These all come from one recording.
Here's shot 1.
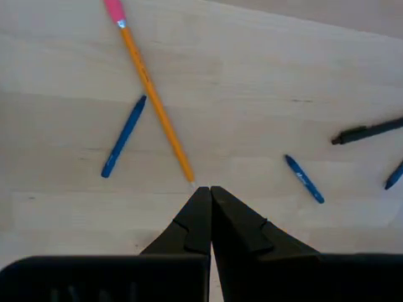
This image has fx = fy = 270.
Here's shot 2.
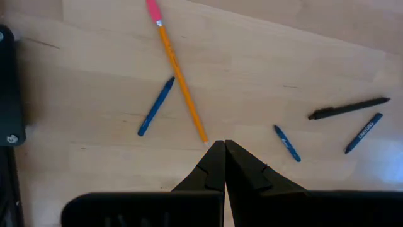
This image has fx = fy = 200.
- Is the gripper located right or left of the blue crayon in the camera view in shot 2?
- Left.
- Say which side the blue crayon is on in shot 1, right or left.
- Left.
